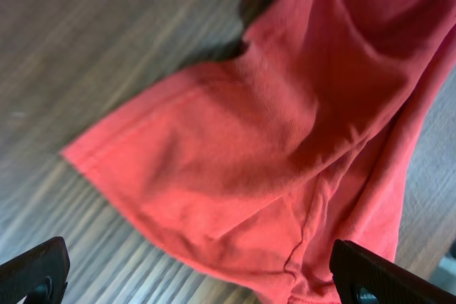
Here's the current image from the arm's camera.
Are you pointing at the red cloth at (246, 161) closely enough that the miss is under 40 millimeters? yes
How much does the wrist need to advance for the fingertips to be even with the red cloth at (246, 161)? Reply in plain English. Ignoring sideways offset, the red cloth at (246, 161) is ahead of the fingertips along the approach axis by 2.9 inches.
